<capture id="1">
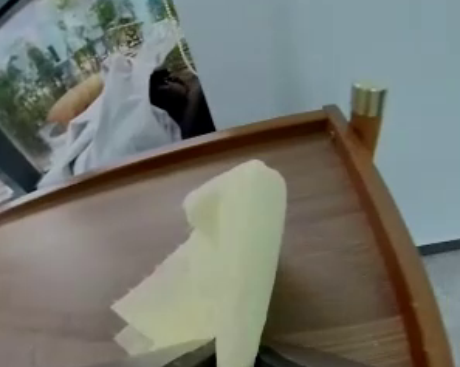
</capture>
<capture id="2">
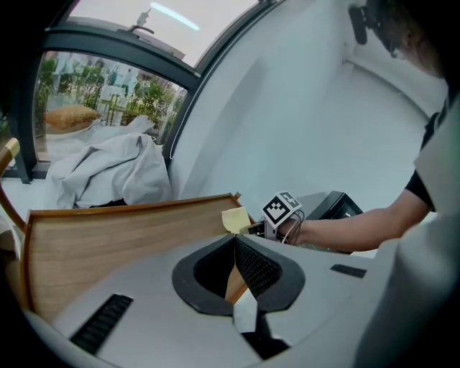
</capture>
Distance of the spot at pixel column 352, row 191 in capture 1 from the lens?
0.138 meters or so.
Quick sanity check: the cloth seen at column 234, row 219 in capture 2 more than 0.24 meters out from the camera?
Yes.
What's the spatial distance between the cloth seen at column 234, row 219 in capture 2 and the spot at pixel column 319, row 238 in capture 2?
Approximately 0.255 meters.
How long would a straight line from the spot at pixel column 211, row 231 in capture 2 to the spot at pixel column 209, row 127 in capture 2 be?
Looks like 0.376 meters.
